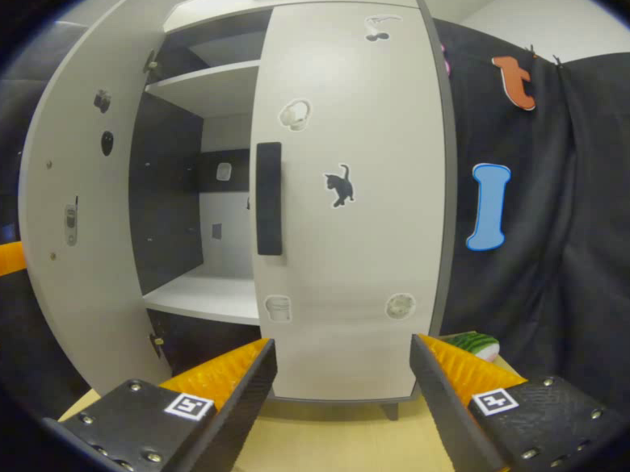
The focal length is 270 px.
Tell me the distance from the camera to pixel x=136, y=209. Answer in inches. A rough figure will do. Reply in plain English.
Answer:
It's 15 inches away.
Check which of pixel x=420, y=322 and pixel x=528, y=263 is farther from the camera. Reply in plain English.
Answer:
That's pixel x=528, y=263.
What is the depth value of pixel x=384, y=328 in inches? A rough figure will do. Reply in plain English.
Answer:
Looks like 13 inches.
Let me know the depth of pixel x=378, y=214. Answer in inches. A rough figure will do. Reply in plain English.
Answer:
Close to 12 inches.
